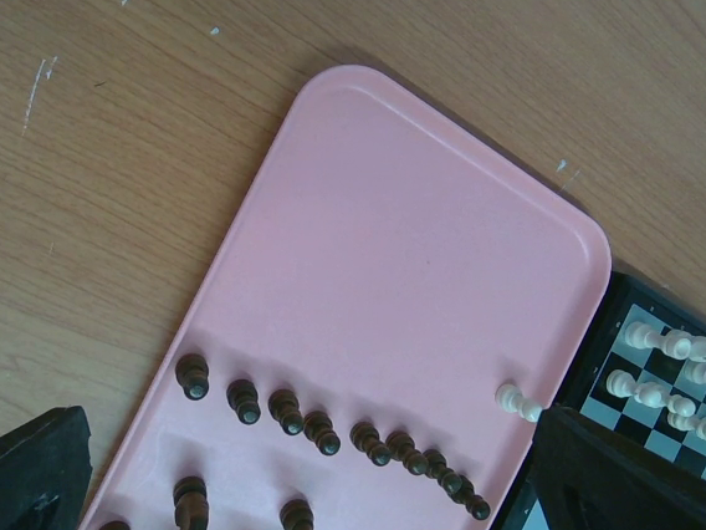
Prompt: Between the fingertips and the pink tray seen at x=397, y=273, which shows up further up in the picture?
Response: The pink tray seen at x=397, y=273.

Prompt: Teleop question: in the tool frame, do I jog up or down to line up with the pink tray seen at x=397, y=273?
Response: Down.

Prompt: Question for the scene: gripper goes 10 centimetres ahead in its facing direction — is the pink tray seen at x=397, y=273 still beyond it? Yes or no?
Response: Yes.

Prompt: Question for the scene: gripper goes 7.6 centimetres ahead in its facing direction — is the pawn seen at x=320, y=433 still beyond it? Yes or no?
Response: Yes.

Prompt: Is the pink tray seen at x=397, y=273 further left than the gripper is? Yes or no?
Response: No.

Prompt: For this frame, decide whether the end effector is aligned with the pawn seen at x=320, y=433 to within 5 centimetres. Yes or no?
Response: No.

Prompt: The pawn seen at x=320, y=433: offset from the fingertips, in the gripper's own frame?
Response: Right by 0.4 centimetres, then down by 11.0 centimetres, then forward by 11.4 centimetres.

